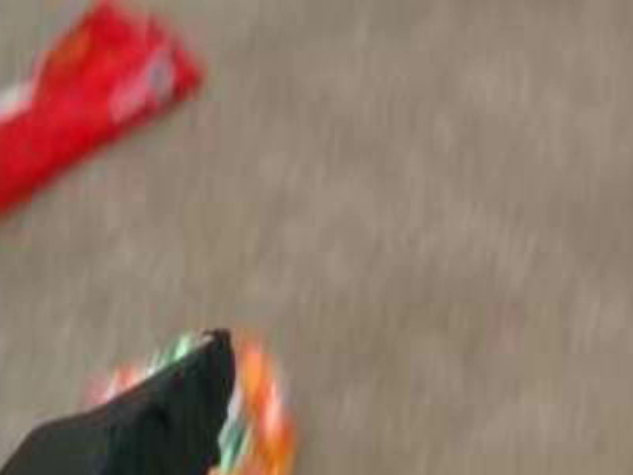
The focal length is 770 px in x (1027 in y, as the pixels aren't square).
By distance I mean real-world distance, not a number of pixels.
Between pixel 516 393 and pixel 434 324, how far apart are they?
69mm

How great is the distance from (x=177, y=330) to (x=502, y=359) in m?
0.21

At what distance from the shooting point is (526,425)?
0.47 metres

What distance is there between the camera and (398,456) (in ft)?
1.49

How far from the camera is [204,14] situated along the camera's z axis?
0.75 meters

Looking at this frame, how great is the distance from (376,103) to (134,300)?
9.94 inches

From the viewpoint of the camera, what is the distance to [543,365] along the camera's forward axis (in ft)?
1.64

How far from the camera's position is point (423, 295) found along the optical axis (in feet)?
1.76

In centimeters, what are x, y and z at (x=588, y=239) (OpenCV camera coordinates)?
(21.3, -0.1, 58.0)

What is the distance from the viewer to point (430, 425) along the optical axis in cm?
46.9

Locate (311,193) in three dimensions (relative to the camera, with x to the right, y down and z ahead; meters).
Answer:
(0.000, -0.023, 0.601)

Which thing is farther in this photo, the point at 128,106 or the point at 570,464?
the point at 128,106

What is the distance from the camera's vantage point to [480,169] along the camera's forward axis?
629mm

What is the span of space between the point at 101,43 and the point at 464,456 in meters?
0.37

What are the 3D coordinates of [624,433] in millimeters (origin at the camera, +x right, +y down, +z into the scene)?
(198, 94, 462)

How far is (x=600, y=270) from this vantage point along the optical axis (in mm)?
558

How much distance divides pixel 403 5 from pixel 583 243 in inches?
11.67

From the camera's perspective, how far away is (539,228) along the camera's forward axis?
586 mm

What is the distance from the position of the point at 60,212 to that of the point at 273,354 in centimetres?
17.8
